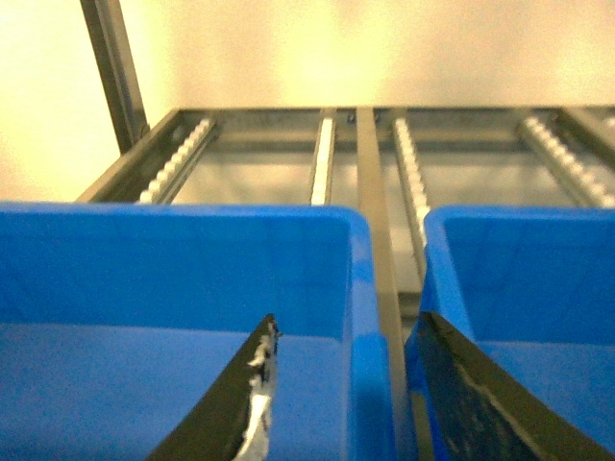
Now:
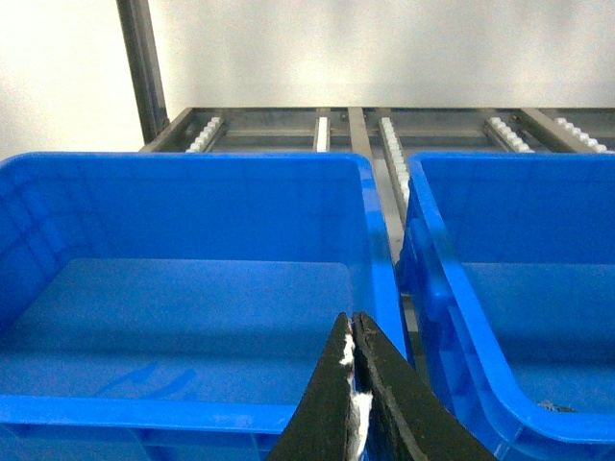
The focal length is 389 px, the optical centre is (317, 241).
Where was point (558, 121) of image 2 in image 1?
[609, 122]
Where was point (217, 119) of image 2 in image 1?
[207, 122]
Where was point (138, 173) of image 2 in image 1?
[55, 228]
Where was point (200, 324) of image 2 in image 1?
[138, 433]
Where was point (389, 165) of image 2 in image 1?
[403, 180]
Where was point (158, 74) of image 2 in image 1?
[132, 72]
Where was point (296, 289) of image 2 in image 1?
hidden
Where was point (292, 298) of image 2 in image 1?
hidden
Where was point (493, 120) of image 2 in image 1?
[529, 121]
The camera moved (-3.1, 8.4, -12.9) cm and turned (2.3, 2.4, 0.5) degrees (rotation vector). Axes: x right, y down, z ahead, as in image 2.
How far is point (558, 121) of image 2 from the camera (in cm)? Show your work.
Same point in image 1: (609, 122)
Lens distortion: small
With the camera's turn undone = (609, 122) rotated by (-2.3, -2.4, -0.5) degrees = (580, 140)
Parallax in x = 580 - 558 = 22 px
Pixels from centre = 580 - 317 = 263 px
Depth = (focal length * move right - pixels from centre * move ahead) / parallax = (389 * (-3.1) - 263 * (-12.9)) / 22 = (-1205.9 - (-3392.7)) / 22 = 2186.8 / 22 = 99.4 cm
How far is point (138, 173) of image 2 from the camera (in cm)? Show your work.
Same point in image 1: (55, 228)
Lens distortion: small
With the camera's turn undone = (55, 228) rotated by (-2.3, -2.4, -0.5) degrees = (31, 246)
Parallax in x = 31 - 138 = -107 px
Pixels from centre = 31 - 317 = -286 px
Depth = (focal length * move right - pixels from centre * move ahead) / parallax = (389 * (-3.1) - (-286) * (-12.9)) / (-107) = (-1205.9 - 3689.4) / (-107) = -4895.3 / (-107) = 45.8 cm
